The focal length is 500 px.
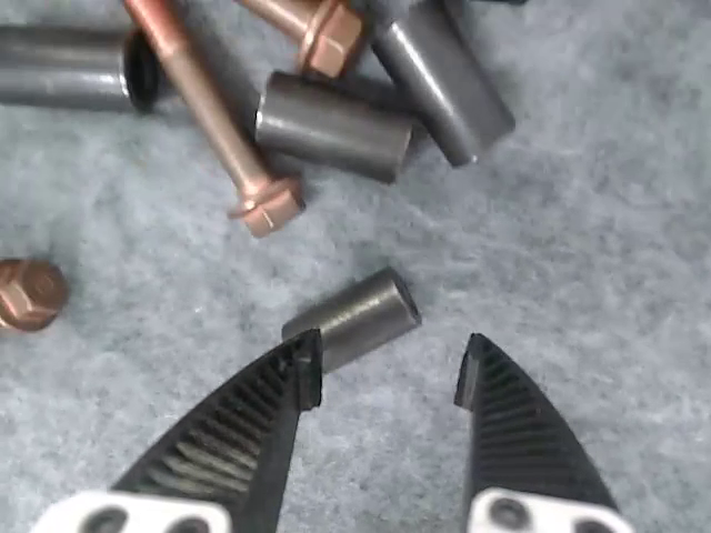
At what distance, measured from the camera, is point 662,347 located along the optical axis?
5.66 inches

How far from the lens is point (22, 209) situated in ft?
0.446

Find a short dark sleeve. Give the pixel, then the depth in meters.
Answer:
(356, 320), 0.127 meters

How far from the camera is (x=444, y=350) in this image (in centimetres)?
14.6

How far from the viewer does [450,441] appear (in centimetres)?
15.6

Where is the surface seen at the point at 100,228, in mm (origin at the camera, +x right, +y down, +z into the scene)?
(-72, -11, 137)

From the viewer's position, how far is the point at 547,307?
0.464 ft

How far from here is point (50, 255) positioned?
0.139 m

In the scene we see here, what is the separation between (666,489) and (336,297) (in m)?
0.124

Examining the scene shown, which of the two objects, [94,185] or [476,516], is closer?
[476,516]

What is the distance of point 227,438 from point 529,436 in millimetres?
55

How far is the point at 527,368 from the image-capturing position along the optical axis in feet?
0.484

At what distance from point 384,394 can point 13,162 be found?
4.74 inches

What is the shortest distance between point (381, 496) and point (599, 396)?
0.075 metres

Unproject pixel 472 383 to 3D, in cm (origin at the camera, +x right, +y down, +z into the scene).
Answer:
(2.4, 2.6, 11.1)

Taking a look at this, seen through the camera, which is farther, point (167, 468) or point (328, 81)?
point (328, 81)

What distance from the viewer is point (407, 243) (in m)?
0.137

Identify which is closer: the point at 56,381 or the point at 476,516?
the point at 476,516
